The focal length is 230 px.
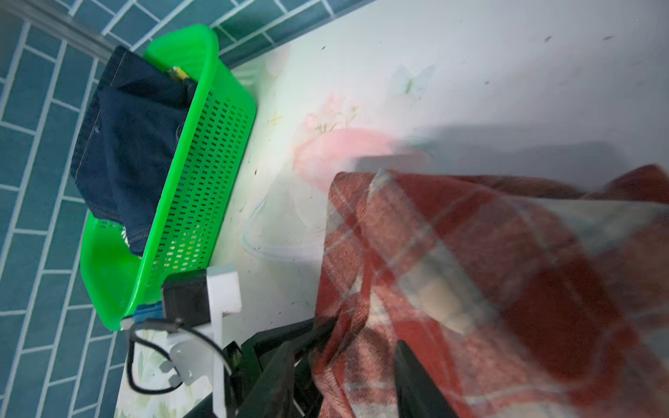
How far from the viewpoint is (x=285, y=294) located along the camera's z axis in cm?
27.7

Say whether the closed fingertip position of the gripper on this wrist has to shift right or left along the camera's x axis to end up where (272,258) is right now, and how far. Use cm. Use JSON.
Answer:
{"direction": "left", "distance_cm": 8.4}

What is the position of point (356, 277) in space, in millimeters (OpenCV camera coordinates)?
(14, 47, 198)

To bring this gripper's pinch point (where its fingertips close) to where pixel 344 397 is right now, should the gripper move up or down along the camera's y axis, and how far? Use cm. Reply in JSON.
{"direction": "down", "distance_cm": 6.9}

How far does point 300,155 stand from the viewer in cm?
30.1

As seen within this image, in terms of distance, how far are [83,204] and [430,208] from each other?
62.7 cm

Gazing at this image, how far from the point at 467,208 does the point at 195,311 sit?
174 millimetres

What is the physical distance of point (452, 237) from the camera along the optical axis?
0.128 metres

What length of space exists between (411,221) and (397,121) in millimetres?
138

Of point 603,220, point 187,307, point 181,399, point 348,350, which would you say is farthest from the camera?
point 181,399

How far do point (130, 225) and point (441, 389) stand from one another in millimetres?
404

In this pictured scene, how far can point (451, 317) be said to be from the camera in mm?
126

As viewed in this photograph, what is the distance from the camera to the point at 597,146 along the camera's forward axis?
0.160m

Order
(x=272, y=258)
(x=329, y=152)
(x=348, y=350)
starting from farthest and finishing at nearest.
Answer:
(x=272, y=258)
(x=329, y=152)
(x=348, y=350)

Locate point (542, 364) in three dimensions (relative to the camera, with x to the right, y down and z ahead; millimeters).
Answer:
(92, 62, 106)

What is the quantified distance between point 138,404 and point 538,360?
59.0 cm

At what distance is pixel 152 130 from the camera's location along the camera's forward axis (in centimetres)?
34.6

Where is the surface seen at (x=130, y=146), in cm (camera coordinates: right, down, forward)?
(-29.6, -9.4, 33.1)

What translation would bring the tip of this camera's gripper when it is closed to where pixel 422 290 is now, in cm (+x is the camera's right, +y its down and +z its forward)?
(4.8, -1.2, 4.0)

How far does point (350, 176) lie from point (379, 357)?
0.138 metres

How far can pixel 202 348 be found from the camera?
0.158m

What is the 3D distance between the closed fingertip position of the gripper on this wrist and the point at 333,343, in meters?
0.096

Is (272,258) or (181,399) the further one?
(181,399)

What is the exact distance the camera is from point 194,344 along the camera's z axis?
0.158 metres

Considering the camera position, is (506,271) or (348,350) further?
(348,350)

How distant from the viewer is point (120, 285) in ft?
1.199

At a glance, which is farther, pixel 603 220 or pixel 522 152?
pixel 522 152
